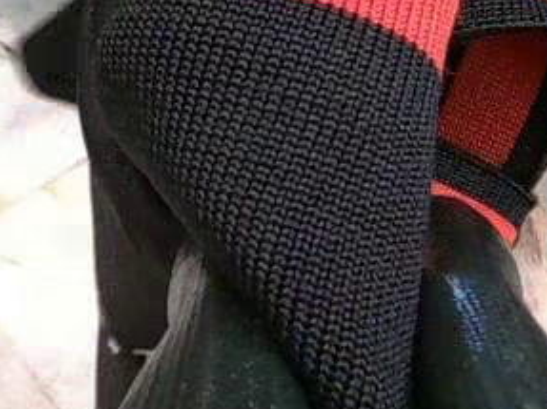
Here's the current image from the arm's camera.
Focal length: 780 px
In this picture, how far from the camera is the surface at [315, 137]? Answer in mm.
67 mm
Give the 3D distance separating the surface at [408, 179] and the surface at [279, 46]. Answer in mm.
17 mm
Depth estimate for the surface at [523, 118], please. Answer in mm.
113 mm
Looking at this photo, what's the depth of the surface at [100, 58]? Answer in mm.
75 mm
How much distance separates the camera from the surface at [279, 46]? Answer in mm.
69 mm
